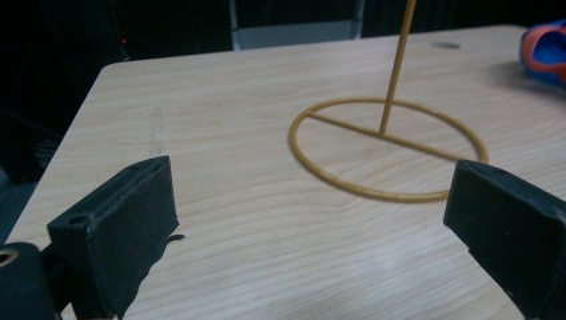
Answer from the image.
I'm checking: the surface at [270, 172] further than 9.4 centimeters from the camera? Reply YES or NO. YES
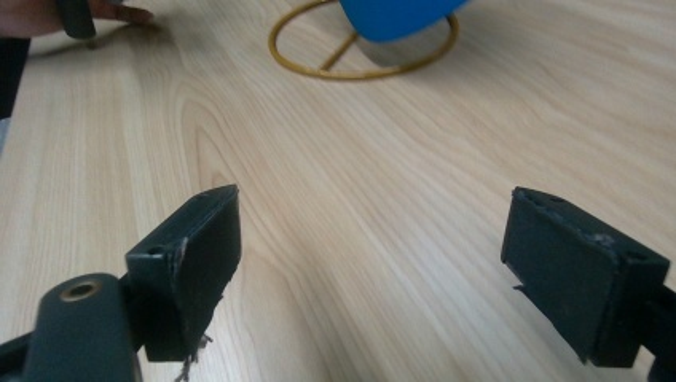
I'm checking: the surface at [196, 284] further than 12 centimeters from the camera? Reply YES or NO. NO
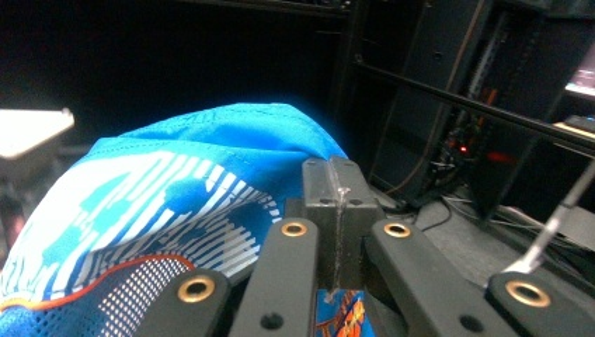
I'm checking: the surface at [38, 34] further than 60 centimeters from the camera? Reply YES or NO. YES
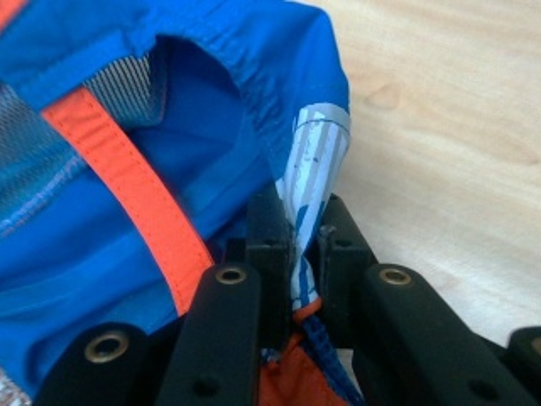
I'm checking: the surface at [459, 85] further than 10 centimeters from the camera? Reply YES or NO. YES
